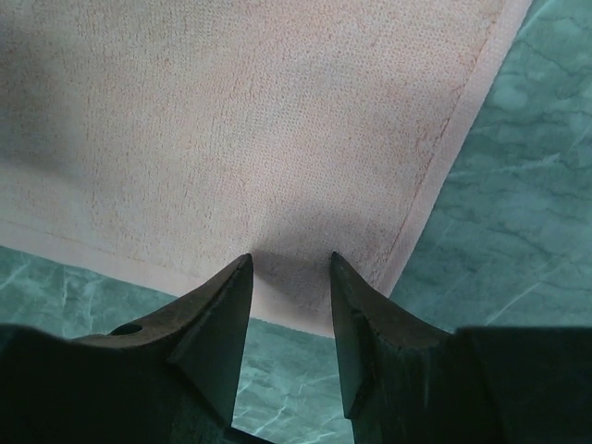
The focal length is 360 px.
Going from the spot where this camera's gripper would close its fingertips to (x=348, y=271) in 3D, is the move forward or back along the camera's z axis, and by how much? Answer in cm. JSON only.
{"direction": "back", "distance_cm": 2.7}

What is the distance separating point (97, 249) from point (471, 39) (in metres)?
0.173

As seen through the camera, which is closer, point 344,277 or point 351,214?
point 344,277

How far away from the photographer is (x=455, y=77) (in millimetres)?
115

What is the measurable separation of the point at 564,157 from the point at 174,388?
0.438 feet

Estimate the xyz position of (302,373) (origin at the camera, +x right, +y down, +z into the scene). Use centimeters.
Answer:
(-0.1, 7.6, 17.9)

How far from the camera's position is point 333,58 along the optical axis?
119 millimetres

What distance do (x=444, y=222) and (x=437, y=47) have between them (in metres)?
0.061

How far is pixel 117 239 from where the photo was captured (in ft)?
0.538

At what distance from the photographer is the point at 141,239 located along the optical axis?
16.2 centimetres

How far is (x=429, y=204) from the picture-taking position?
5.26 inches

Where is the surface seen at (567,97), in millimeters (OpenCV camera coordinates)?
(83, -39, 113)

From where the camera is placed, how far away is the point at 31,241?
0.173m

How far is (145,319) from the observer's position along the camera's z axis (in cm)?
8.3

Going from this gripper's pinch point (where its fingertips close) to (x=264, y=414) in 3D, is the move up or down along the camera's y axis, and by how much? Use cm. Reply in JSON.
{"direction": "down", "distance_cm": 8.7}

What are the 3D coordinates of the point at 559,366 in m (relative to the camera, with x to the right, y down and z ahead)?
(0.022, 0.013, 0.032)

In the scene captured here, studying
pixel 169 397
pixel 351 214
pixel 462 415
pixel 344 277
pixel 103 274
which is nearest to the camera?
pixel 462 415

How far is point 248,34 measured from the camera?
0.395ft

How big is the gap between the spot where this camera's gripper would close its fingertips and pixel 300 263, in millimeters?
5

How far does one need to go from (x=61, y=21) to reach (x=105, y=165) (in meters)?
0.053

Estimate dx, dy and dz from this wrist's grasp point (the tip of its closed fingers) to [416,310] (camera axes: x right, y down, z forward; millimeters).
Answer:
(53, 20, 4)

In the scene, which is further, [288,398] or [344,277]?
[288,398]

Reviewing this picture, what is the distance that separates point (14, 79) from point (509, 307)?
0.216 metres

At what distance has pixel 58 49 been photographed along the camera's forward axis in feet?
0.435

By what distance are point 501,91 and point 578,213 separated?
5.2cm

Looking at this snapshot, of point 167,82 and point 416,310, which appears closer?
point 167,82

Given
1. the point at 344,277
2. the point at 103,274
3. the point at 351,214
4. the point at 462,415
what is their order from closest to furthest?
the point at 462,415 < the point at 344,277 < the point at 351,214 < the point at 103,274
